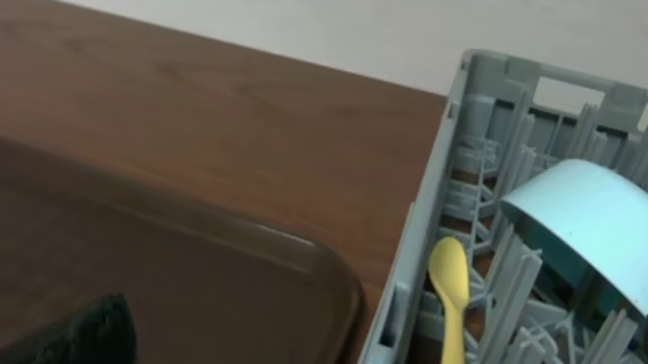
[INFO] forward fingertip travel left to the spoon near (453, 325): 5.8 inches
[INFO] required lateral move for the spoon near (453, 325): right
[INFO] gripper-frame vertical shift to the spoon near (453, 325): 5.4 inches down
